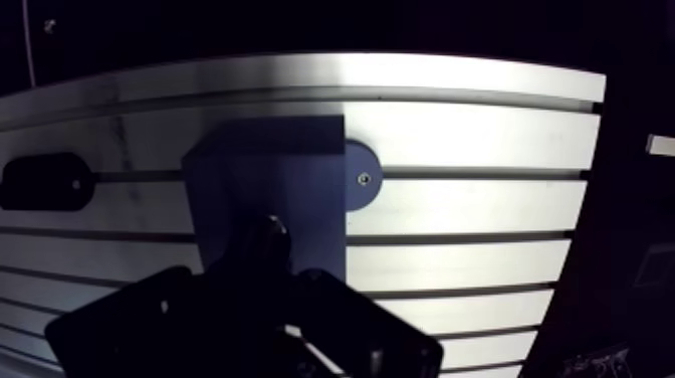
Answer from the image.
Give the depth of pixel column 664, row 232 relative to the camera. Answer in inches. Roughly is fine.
54 inches
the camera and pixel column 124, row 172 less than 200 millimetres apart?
no
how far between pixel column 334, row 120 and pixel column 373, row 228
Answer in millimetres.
83 millimetres
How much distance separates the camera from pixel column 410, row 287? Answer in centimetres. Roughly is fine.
28 centimetres
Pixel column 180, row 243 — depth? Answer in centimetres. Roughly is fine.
27 centimetres
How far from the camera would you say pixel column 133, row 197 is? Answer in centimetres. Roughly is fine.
25 centimetres
